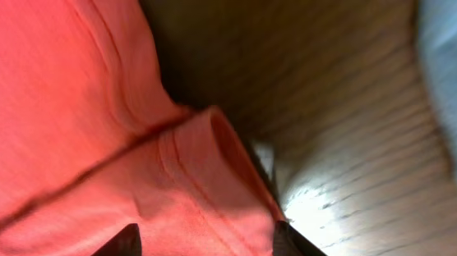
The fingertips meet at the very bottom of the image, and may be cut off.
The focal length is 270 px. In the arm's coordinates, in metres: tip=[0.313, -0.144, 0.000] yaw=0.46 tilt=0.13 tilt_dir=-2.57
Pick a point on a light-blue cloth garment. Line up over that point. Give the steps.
Light-blue cloth garment: at (444, 44)
Where the gripper would land: (206, 233)
Offset right in the image ≈ 0.057 m
Offset up in the image ≈ 0.068 m
Image right, in the arm's axes = (cos(yaw), sin(yaw)) = (cos(0.46), sin(0.46)) = (0.896, 0.444)
Image up, in the arm's axes = (-sin(yaw), cos(yaw)) = (-0.444, 0.896)
Move = offset right × image right + offset up × image up = 0.057 × (0.896, 0.444) + 0.068 × (-0.444, 0.896) = (0.021, 0.086) m
New position = tip + move = (0.313, -0.144) + (0.021, 0.086) = (0.334, -0.058) m
Length of the move = √(0.021² + 0.086²) = 0.089 m
Lined up before the move (within 0.02 m)? 0.089 ≥ 0.02, so no
